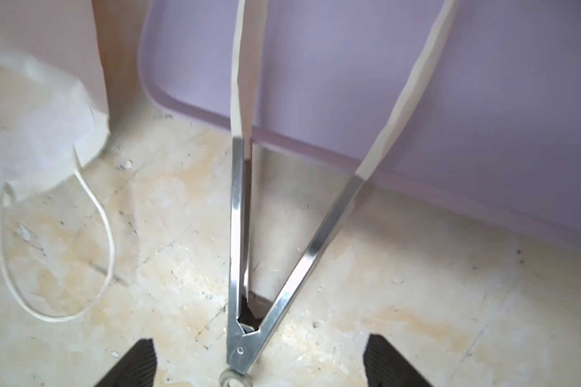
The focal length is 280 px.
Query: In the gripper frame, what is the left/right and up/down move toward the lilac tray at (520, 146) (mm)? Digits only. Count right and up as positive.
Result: +142, +45
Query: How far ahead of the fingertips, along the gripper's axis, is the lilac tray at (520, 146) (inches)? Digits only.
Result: 3.2
